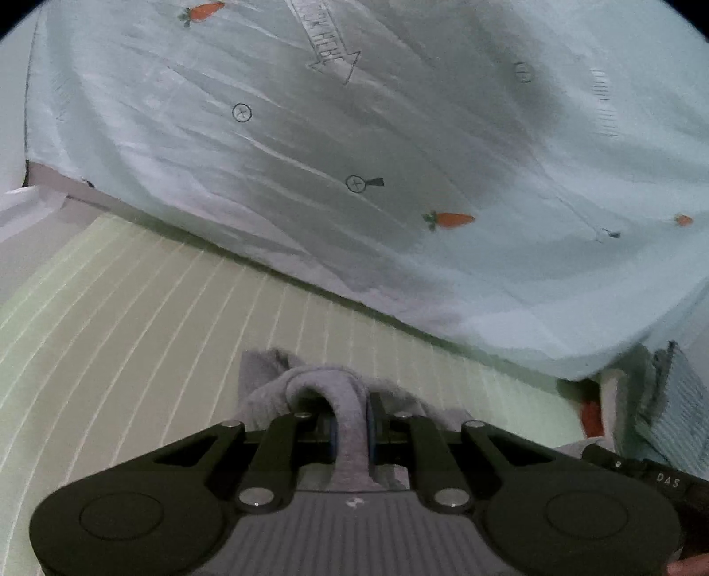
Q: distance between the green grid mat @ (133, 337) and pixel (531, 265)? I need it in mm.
I'd say 576 mm.
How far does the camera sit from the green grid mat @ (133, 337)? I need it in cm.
Approximately 30.9 cm.
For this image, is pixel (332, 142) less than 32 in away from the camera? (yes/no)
yes
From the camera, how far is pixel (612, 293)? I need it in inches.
Approximately 19.4 in.
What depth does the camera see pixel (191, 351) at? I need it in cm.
The camera is 33.8 cm from pixel (191, 351).
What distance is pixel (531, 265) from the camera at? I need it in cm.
Close to 49.2 cm.
